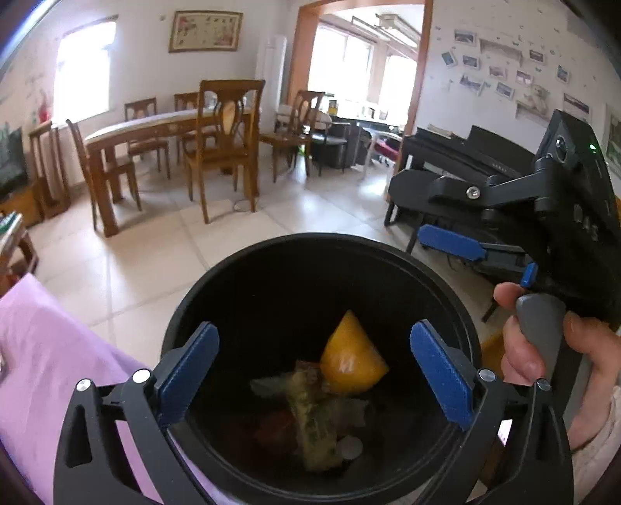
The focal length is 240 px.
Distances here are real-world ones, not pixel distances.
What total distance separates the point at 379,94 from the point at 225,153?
3671 millimetres

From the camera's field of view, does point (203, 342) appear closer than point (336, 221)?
Yes

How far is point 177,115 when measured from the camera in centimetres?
121.8

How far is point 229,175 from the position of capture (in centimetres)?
226.0

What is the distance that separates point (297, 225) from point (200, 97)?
1055 millimetres

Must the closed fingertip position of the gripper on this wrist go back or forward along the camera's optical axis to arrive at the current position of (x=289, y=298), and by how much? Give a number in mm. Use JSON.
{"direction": "forward", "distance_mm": 132}

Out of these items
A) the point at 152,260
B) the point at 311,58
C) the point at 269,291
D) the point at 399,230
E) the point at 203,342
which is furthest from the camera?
the point at 311,58

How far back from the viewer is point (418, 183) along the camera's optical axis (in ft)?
0.259

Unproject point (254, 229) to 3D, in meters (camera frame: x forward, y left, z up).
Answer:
(1.526, 0.377, 0.200)

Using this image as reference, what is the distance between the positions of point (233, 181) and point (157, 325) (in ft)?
4.757

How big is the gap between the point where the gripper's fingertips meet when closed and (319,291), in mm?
137

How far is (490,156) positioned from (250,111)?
1.557 metres

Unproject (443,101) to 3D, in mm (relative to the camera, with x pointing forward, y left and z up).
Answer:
(1375, -1033, 1248)

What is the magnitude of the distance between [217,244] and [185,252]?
7.83 inches

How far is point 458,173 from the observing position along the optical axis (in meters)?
1.127

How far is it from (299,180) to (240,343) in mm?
2292

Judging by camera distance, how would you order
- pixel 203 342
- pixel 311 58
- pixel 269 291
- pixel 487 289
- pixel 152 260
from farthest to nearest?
pixel 311 58
pixel 487 289
pixel 152 260
pixel 269 291
pixel 203 342

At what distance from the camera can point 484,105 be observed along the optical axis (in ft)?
3.739

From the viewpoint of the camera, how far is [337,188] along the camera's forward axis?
2289 mm

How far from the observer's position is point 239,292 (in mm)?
229

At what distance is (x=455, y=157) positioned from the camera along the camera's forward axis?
44.84 inches

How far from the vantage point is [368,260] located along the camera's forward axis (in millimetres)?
247

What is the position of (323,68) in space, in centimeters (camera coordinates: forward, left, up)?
(281.5, -16.5, 294.0)

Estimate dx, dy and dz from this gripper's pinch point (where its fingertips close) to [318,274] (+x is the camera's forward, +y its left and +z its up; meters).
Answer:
(0.130, -0.006, 0.020)

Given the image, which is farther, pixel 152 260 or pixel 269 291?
pixel 152 260

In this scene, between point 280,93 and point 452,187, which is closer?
point 452,187

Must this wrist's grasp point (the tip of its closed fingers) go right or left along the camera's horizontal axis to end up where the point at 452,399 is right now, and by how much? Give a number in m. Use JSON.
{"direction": "right", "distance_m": 0.049}
